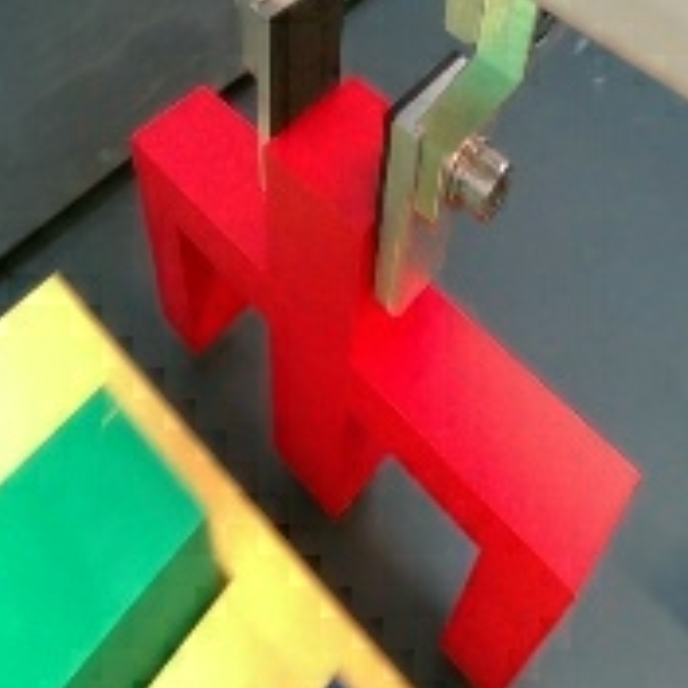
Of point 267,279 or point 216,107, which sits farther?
point 216,107

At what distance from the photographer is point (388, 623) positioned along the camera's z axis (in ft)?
0.668

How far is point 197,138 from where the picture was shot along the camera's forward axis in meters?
0.190

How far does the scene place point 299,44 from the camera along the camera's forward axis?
0.134 metres

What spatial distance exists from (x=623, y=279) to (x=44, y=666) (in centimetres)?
26.2

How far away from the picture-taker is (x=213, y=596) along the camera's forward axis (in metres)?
0.152

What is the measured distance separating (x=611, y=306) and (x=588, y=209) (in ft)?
0.158

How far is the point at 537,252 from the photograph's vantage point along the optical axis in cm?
29.1

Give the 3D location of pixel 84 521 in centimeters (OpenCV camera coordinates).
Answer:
(-5.5, 2.8, 12.6)

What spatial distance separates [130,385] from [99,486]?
0.047 m

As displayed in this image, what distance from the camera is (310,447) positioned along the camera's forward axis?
0.654 feet

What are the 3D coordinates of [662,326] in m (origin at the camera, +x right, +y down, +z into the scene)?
(0.138, -0.006, 0.273)

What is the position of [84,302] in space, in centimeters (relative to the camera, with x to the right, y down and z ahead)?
(-11.3, -1.3, 25.9)

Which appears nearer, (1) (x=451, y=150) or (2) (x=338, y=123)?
(1) (x=451, y=150)

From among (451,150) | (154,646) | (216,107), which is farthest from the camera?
(216,107)

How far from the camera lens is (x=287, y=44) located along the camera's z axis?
0.131 m

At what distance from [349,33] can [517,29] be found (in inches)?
11.59

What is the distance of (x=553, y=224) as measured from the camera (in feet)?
0.986

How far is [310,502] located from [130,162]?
0.169 m

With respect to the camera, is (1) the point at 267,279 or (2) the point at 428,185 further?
(1) the point at 267,279

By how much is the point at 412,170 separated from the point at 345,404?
6.5 cm

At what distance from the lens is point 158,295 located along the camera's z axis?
0.866 ft

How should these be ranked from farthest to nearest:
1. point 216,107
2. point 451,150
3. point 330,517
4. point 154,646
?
point 330,517 > point 216,107 > point 154,646 > point 451,150
